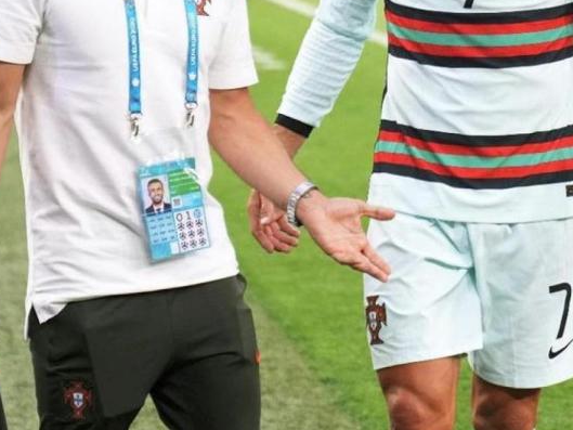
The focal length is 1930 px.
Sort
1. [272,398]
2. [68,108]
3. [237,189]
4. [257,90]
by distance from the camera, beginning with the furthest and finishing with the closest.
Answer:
1. [257,90]
2. [237,189]
3. [272,398]
4. [68,108]

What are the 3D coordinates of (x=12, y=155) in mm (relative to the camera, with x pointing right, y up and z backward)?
(-1677, 365, -11793)

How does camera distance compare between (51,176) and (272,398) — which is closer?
(51,176)

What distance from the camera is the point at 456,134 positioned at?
421 centimetres

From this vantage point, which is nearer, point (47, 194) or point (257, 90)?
point (47, 194)

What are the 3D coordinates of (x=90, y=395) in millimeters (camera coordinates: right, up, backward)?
(-389, -359, -3822)

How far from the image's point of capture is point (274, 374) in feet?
22.6

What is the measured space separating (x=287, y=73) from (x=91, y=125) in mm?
11358

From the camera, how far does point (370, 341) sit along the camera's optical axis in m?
4.29

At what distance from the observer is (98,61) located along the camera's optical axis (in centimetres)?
375

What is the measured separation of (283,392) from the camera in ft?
21.8

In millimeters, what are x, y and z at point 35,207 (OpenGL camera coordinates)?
(-503, 15, -3859)

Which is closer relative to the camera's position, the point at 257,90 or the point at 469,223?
the point at 469,223

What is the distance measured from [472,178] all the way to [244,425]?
76 cm

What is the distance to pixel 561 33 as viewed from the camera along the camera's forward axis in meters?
4.24

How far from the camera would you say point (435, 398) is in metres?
4.19

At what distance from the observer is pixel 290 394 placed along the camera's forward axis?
6.61 metres

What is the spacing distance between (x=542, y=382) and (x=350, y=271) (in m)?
4.15

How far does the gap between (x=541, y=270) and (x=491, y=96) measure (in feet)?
1.32

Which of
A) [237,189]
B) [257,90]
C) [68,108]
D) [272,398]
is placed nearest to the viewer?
[68,108]

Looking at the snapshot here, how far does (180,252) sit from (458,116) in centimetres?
74

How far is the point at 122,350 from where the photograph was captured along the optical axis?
381cm

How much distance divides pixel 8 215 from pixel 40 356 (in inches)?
241
